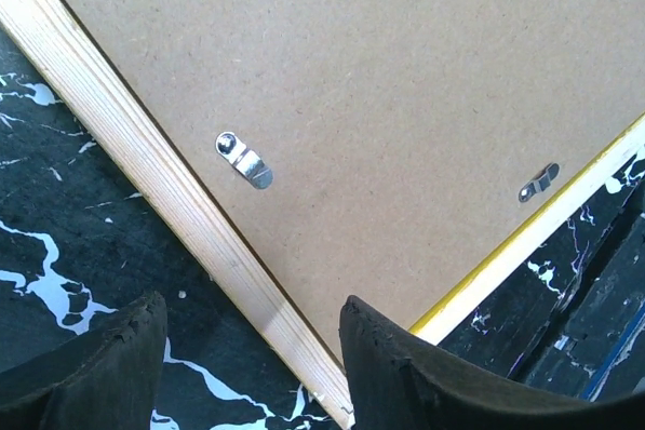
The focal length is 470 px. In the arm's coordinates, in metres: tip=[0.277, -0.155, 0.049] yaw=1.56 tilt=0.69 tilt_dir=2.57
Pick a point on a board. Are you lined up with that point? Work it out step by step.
Board: pixel (408, 93)
Where the gripper would land, going straight down: (234, 285)
Offset right in the image: about 0.069 m
Offset up in the image: about 0.064 m
Image right, in the arm's axes = (cos(yaw), sin(yaw)) = (cos(1.56), sin(1.56)) = (0.011, 1.000)
Image up, in the arm's axes = (-sin(yaw), cos(yaw)) = (-1.000, 0.011)
Move = offset right * image right + offset up * image up = 0.069 * (0.011, 1.000) + 0.064 * (-1.000, 0.011) = (-0.063, 0.070) m
Target = tip + move = (0.277, -0.155) + (-0.063, 0.070) = (0.214, -0.085) m
Length of the move = sqrt((-0.063)^2 + 0.070^2) = 0.094 m
Lined up (within 0.02 m)? 0.094 >= 0.02, so no
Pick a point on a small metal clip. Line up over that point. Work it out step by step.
Small metal clip: pixel (233, 149)
Where the gripper would land, going straight down: (234, 285)
Offset right in the image: about 0.002 m
Offset up in the image: about 0.046 m
Image right, in the arm's axes = (cos(yaw), sin(yaw)) = (cos(1.56), sin(1.56)) = (0.011, 1.000)
Image up, in the arm's axes = (-sin(yaw), cos(yaw)) = (-1.000, 0.011)
Move = offset right * image right + offset up * image up = 0.002 * (0.011, 1.000) + 0.046 * (-1.000, 0.011) = (-0.046, 0.003) m
Target = tip + move = (0.277, -0.155) + (-0.046, 0.003) = (0.231, -0.152) m
Length of the move = sqrt((-0.046)^2 + 0.003^2) = 0.046 m
Lined up already (within 0.02 m)? 0.046 >= 0.02, so no
